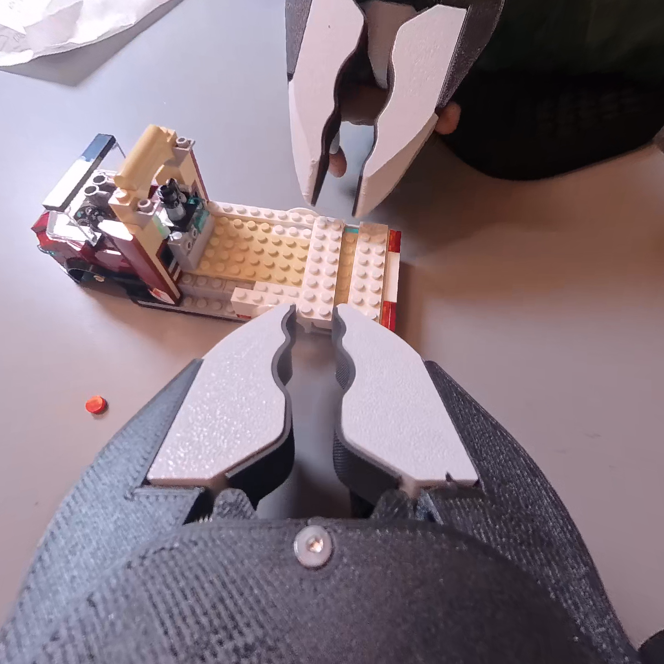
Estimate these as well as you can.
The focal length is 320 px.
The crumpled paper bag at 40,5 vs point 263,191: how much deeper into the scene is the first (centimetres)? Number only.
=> 3.9
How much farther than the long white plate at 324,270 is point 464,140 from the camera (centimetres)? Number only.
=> 7.8
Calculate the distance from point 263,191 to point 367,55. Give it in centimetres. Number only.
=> 9.6
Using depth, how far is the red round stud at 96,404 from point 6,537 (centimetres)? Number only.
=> 5.7
